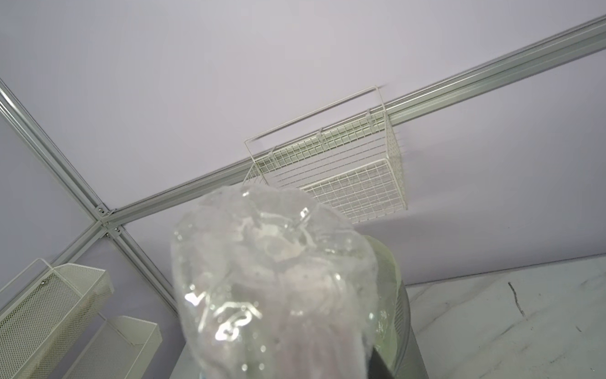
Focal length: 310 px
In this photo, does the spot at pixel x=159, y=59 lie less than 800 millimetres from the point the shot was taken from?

yes

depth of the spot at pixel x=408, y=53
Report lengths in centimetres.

~46.9 centimetres

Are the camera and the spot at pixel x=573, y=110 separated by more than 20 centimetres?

yes

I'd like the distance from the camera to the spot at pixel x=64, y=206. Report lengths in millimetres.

~728 millimetres

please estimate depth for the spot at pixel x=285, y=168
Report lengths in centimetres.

~61.6 centimetres

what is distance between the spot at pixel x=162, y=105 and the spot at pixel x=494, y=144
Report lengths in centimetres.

~60.9 centimetres

